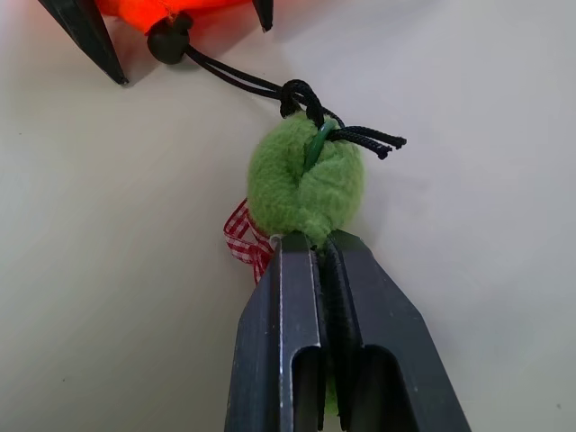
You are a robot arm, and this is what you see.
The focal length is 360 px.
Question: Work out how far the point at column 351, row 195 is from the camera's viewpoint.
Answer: about 9.6 cm

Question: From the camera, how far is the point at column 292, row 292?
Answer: about 6.5 cm

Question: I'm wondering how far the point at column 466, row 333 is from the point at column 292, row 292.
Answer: about 6.4 cm

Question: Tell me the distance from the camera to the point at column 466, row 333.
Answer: about 9.9 cm

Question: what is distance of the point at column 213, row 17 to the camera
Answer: about 15.6 cm

